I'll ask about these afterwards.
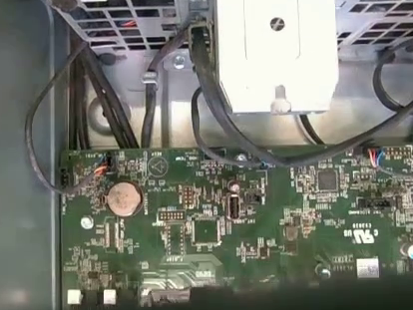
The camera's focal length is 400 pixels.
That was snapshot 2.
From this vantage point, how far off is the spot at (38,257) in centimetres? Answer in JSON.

{"answer_cm": 20.9}

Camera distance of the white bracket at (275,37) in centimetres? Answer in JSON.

{"answer_cm": 16.2}

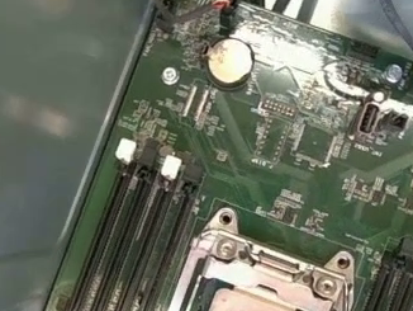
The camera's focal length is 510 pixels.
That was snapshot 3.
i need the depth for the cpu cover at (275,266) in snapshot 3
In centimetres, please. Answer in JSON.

{"answer_cm": 21.6}

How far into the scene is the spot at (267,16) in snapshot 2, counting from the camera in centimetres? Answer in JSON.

{"answer_cm": 16.2}

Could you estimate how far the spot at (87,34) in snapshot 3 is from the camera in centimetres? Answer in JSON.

{"answer_cm": 17.4}

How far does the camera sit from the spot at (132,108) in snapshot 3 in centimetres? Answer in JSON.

{"answer_cm": 23.3}

